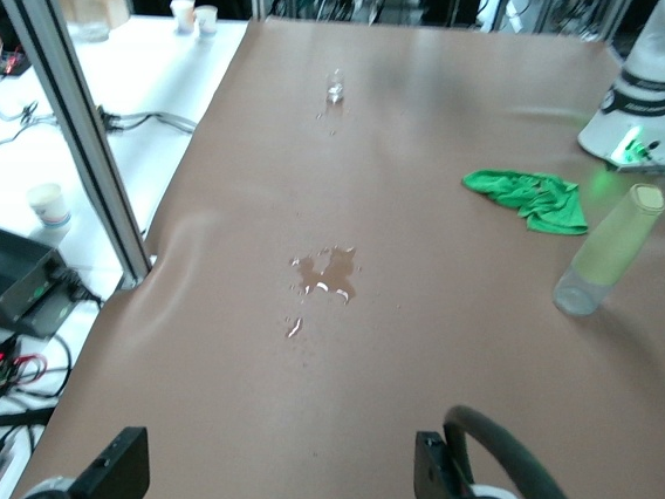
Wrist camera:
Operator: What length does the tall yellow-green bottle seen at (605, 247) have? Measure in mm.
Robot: 237
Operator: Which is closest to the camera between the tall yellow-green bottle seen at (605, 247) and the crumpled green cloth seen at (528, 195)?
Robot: tall yellow-green bottle
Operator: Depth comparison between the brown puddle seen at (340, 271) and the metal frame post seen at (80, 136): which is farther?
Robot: brown puddle
